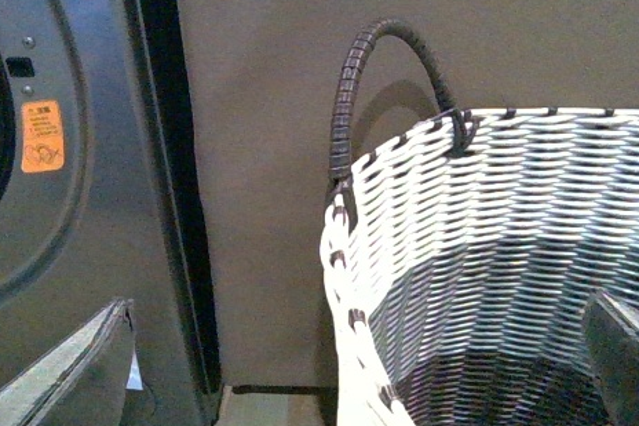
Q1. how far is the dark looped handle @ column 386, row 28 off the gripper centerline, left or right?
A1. The lateral offset of the dark looped handle @ column 386, row 28 from the gripper fingertips is 4.3 centimeters to the right.

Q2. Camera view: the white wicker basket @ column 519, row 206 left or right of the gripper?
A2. Aligning the TCP with the white wicker basket @ column 519, row 206 requires a shift to the right.

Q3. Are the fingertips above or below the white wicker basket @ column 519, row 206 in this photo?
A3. The fingertips appear below the white wicker basket @ column 519, row 206 in the photo.

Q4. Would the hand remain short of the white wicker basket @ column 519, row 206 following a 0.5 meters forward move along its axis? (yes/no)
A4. no

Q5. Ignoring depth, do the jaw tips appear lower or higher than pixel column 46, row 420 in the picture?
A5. The jaw tips are higher in the picture.

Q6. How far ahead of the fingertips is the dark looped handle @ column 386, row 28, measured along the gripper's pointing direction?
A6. The fingertips would draw level with the dark looped handle @ column 386, row 28 after a forward move of 25.5 centimeters.

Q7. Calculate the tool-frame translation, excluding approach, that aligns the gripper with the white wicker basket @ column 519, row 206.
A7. The in-plane displacement from the gripper axis to the white wicker basket @ column 519, row 206 amounts to 17.5 centimeters to the right and 17.6 centimeters down.

